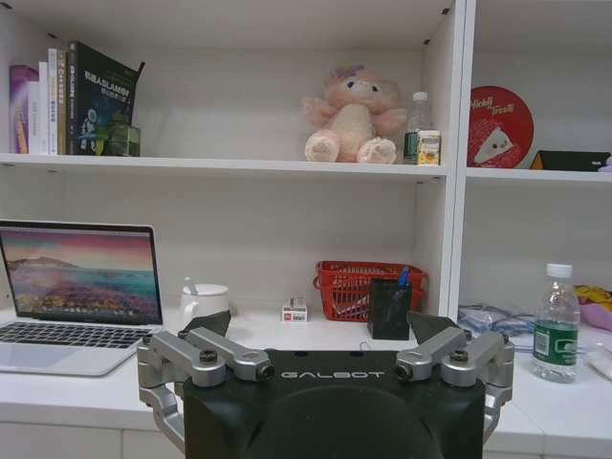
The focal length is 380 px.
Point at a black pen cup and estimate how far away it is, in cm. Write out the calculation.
Position in the image: (388, 308)
Edge pixels: (369, 308), (407, 311)
Size in the image = sqrt((407 - 369)^2 + (311 - 308)^2) = 38 px
Actual size: about 7.4 cm
Distance from the camera = focal length * actual size / size in the image = 380 * 7.4 / 38 = 74.0 cm
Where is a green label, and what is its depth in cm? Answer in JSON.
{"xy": [553, 326], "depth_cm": 55.6}
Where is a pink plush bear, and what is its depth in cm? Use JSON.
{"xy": [352, 117], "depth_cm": 85.1}
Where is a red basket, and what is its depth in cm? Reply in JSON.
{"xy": [360, 286], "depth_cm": 82.0}
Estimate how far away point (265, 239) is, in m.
1.002
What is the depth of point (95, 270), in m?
0.696
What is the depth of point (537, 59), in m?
0.937
